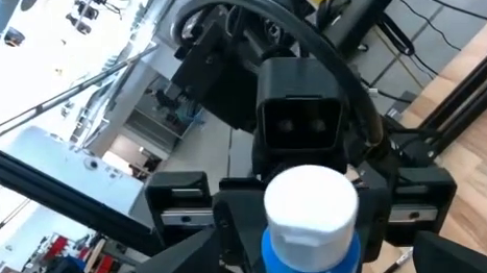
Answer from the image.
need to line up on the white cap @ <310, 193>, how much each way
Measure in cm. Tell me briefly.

0.4 cm left and 2.0 cm up.

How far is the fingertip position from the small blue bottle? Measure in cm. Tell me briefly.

approx 2.2 cm

